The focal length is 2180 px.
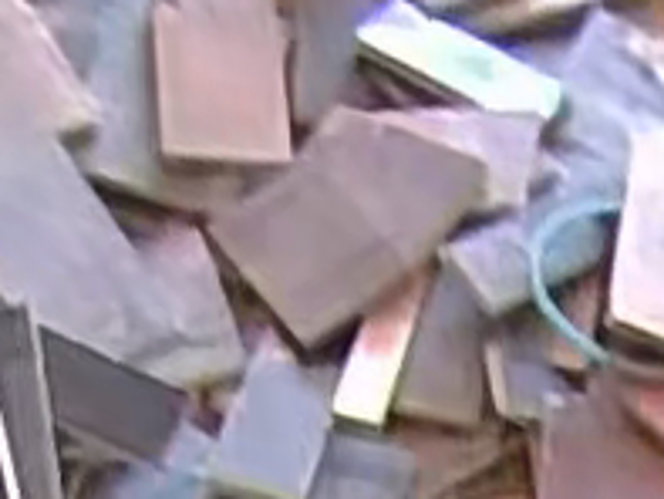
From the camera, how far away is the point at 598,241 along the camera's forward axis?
1.593 meters

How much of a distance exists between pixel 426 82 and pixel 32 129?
0.309m

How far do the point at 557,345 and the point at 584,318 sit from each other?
48mm

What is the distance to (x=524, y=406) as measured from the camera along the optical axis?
5.018 feet

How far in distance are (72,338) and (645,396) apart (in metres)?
0.403

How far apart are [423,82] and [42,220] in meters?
0.328

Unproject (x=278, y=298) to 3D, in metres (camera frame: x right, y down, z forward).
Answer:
(-0.039, 0.036, 1.595)

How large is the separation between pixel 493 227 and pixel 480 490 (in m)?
0.205

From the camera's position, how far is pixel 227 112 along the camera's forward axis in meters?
1.676

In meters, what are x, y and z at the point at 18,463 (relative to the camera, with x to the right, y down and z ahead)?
(-0.211, 0.144, 1.470)

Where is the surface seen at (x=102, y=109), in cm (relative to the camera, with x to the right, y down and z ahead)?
(-17.2, -10.5, 165.0)

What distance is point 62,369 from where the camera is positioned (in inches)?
58.62

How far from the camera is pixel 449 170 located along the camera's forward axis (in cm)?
162.2

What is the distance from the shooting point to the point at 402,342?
5.007 ft

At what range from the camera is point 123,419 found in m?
1.499

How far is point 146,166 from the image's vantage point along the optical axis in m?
1.633

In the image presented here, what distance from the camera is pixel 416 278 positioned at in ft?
5.063

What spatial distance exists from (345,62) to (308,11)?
0.049 meters
